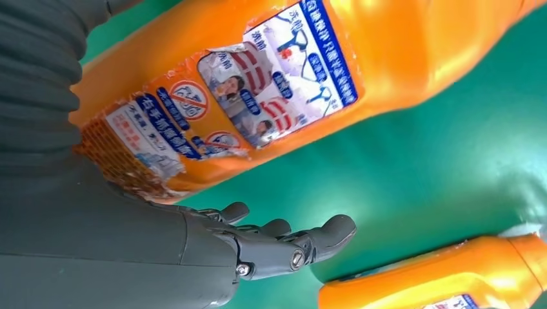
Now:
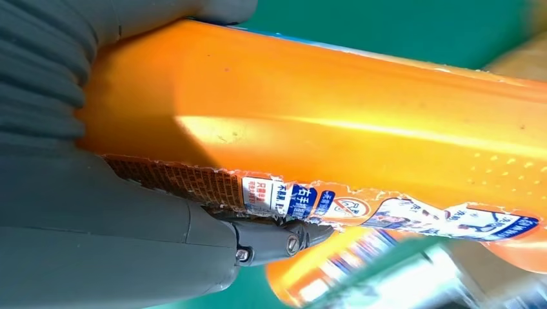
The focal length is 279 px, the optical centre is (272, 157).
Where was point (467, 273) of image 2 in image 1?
out of view
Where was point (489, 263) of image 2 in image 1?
out of view
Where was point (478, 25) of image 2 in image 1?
out of view
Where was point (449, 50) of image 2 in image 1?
out of view
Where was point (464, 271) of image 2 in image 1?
out of view
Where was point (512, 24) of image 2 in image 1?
out of view
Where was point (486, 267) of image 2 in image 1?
out of view
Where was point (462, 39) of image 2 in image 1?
out of view
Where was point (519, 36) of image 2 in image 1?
out of view
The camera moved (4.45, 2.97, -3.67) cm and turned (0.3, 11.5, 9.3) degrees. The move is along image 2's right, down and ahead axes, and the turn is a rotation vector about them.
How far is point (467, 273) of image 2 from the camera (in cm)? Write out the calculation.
In image 1: out of view, so can't triangulate
Estimated depth ≈ 55.6 cm
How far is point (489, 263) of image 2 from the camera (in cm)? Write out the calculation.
In image 1: out of view, so can't triangulate
Estimated depth ≈ 54.3 cm
